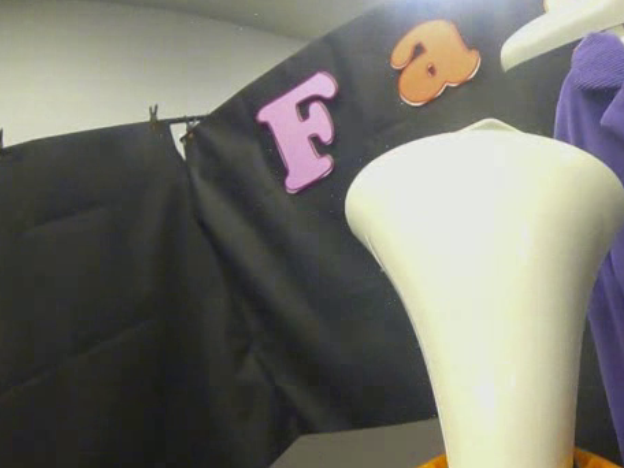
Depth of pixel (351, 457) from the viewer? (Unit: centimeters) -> 60.3 centimetres
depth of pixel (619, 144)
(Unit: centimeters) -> 31.5 centimetres
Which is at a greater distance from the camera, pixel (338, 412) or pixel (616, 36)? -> pixel (338, 412)
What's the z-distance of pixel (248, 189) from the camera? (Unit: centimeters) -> 130.1 centimetres
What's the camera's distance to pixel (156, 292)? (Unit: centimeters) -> 120.0 centimetres
